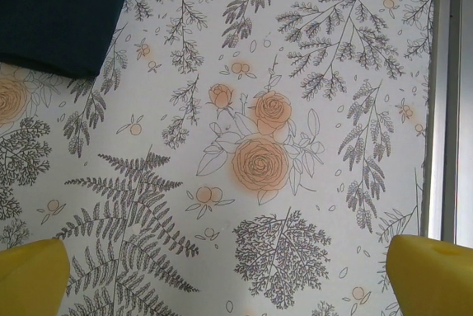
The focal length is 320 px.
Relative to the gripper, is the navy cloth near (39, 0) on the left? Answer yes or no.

yes

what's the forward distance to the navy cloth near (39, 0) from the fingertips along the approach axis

Something like 201 mm.

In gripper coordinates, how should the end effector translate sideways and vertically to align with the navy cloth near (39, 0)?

Go 145 mm to the left and 58 mm up.

